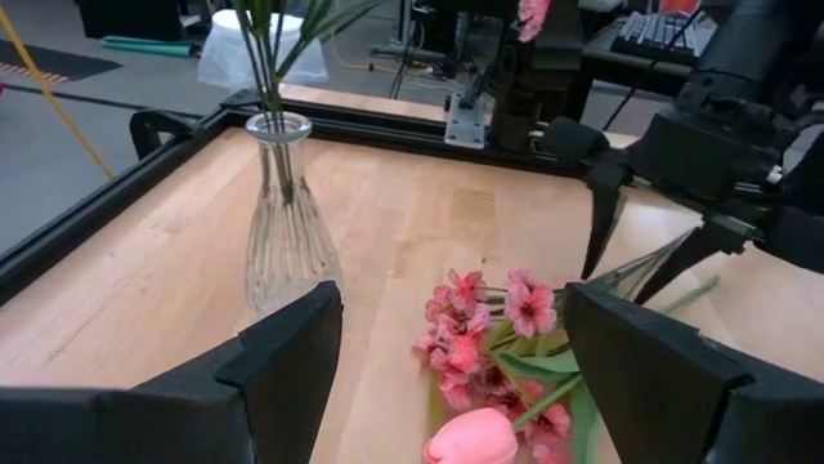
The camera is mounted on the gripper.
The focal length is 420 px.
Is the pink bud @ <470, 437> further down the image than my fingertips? Yes
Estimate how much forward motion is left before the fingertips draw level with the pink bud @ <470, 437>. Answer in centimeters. 6.7 centimeters
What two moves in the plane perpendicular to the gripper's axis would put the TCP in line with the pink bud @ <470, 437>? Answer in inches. Right by 0.7 inches; down by 4.4 inches
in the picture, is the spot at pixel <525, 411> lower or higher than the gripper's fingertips Lower
